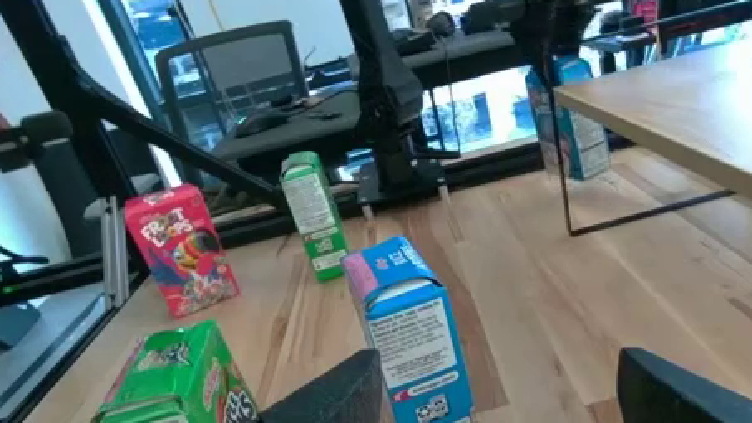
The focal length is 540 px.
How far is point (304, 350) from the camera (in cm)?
46.8
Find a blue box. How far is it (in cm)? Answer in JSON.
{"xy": [583, 136], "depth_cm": 59.7}
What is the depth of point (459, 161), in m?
0.807
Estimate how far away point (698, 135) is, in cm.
28.9
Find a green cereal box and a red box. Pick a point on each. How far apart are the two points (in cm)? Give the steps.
Green cereal box: at (314, 209), depth: about 54.6 cm
Red box: at (166, 216), depth: about 54.5 cm
Gap across the image: about 15.2 cm
Depth gap = 54.6 - 54.5 = 0.1 cm
Total distance = sqrt(gap across the image^2 + depth gap^2) = sqrt(15.2^2 + 0.1^2) = 15.2 cm
